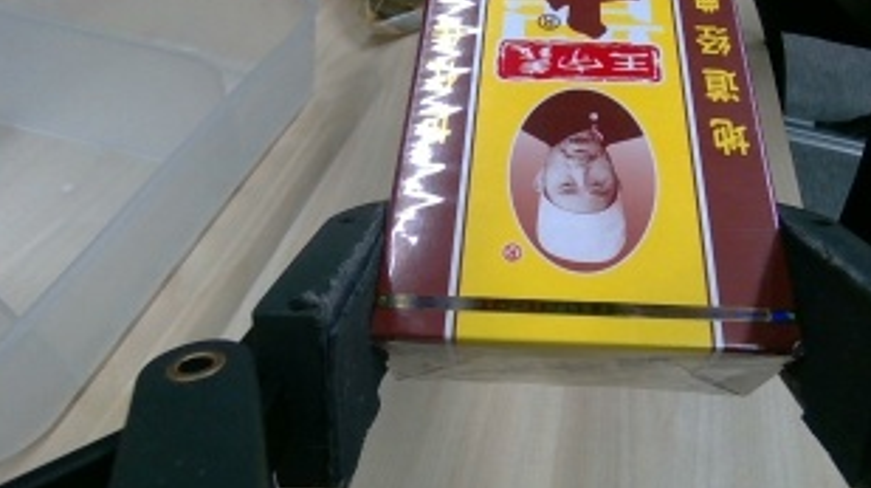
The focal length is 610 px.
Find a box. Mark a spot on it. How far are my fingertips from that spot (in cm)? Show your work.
Where the fingertips would meet: at (573, 247), depth ≈ 11.4 cm
Box: at (584, 266), depth ≈ 8.5 cm
Forward = object depth - fingertip depth = 8.5 - 11.4 = -2.9 cm
Right of the fingertips ≈ -0.1 cm
Down from the fingertips ≈ 0.1 cm
Total distance = √(forward² + right² + down²) = √((-2.9)² + (-0.1)² + 0.1²) = 2.9 cm
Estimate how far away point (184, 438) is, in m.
0.054
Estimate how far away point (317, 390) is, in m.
0.068
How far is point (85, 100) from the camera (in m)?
0.249
